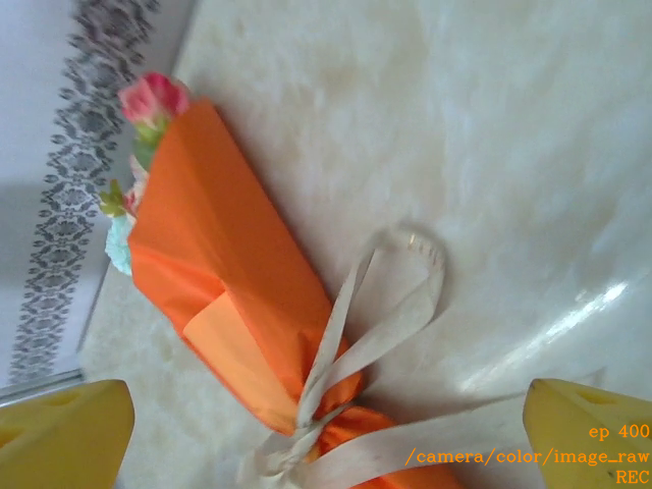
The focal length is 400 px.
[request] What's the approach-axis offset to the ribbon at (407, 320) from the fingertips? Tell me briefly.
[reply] Close to 14 cm.
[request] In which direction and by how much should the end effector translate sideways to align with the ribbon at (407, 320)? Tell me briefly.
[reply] 5 cm right or so.
